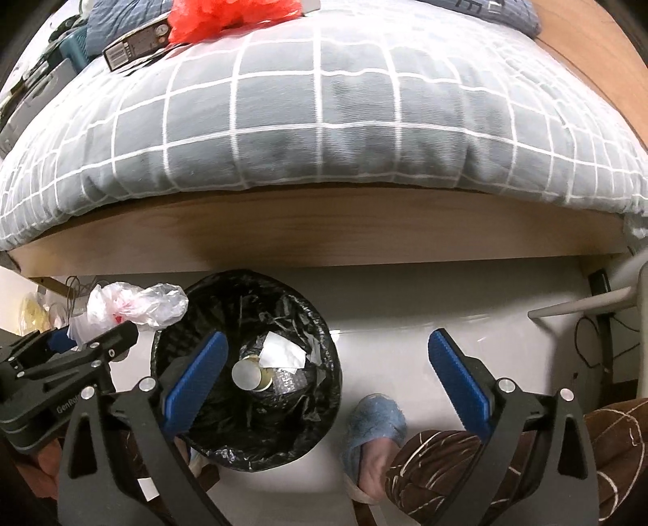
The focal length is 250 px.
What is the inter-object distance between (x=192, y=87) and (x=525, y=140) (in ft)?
0.75

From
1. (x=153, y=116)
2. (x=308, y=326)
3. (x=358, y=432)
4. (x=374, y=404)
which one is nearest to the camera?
(x=153, y=116)

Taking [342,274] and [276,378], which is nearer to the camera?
[276,378]

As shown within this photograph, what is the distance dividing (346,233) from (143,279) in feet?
2.14

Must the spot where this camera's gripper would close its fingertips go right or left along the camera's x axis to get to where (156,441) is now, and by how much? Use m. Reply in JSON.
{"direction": "left", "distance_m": 0.045}

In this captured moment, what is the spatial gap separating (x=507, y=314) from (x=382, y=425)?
0.46 m

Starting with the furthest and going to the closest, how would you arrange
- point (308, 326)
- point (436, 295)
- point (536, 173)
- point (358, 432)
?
point (436, 295)
point (358, 432)
point (308, 326)
point (536, 173)

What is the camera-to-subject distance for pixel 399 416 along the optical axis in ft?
1.46

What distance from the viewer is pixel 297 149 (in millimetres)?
131

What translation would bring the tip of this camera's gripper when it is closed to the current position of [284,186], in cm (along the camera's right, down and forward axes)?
(-3.8, -9.8, 6.1)

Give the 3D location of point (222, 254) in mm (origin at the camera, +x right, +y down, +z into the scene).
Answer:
(-135, -11, 293)

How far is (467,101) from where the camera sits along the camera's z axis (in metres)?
0.12

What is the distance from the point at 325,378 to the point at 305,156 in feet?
0.86

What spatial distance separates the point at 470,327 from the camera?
552mm

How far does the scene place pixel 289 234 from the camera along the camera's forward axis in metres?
0.26

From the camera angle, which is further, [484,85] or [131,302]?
[131,302]

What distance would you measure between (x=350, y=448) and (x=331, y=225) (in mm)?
438

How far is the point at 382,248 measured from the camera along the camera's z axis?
298 millimetres

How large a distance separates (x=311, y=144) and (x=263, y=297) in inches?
10.44

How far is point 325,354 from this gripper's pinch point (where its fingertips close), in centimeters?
17.8

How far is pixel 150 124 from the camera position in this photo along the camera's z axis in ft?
0.36

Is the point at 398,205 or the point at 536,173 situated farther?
the point at 398,205

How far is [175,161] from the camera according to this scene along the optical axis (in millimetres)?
124

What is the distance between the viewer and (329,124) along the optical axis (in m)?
0.12

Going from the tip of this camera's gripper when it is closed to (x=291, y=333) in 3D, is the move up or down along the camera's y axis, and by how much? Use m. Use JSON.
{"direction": "down", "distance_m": 0.091}

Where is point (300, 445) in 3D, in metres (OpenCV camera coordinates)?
(-0.036, 0.226, 0.248)

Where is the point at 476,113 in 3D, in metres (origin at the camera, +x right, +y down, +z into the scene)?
(0.095, -0.098, 0.120)
